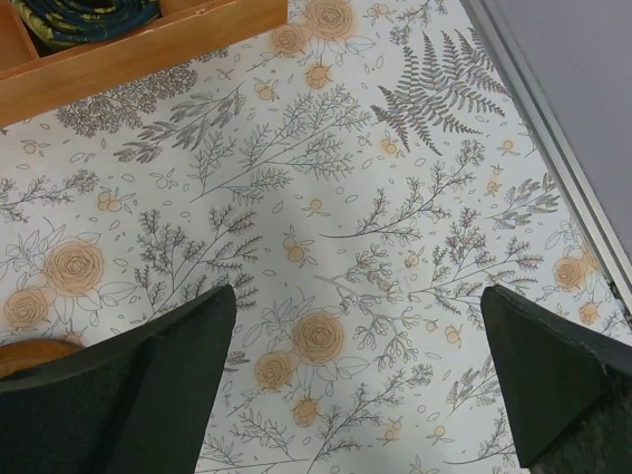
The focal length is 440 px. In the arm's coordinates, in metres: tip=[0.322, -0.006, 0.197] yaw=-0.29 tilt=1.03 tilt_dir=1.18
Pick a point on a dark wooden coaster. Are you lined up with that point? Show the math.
Dark wooden coaster: at (20, 355)
Where the gripper would land if it went straight down: (321, 302)
Offset right in the image ≈ -0.200 m
Offset up in the image ≈ -0.036 m
Image right, in the arm's axes = (cos(yaw), sin(yaw)) = (cos(-0.29), sin(-0.29)) = (0.958, -0.286)
Image up, in the arm's axes = (-sin(yaw), cos(yaw)) = (0.286, 0.958)
Move = offset right × image right + offset up × image up = -0.200 × (0.958, -0.286) + (-0.036) × (0.286, 0.958) = (-0.202, 0.023) m
Target = tip + move = (0.322, -0.006) + (-0.202, 0.023) = (0.120, 0.017) m
Distance to move = √((-0.202)² + 0.023²) = 0.203 m
Lined up (within 0.02 m)? 0.203 ≥ 0.02, so no
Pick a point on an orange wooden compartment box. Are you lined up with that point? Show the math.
Orange wooden compartment box: at (214, 9)
Where the gripper would land if it went straight down: (321, 302)
Offset right in the image ≈ -0.079 m
Offset up in the image ≈ 0.200 m
Image right, in the arm's axes = (cos(yaw), sin(yaw)) = (cos(-0.29), sin(-0.29)) = (0.958, -0.286)
Image up, in the arm's axes = (-sin(yaw), cos(yaw)) = (0.286, 0.958)
Move = offset right × image right + offset up × image up = -0.079 × (0.958, -0.286) + 0.200 × (0.286, 0.958) = (-0.018, 0.214) m
Target = tip + move = (0.322, -0.006) + (-0.018, 0.214) = (0.304, 0.208) m
Distance to move = √((-0.018)² + 0.214²) = 0.215 m
Lined up (within 0.02 m)? 0.215 ≥ 0.02, so no
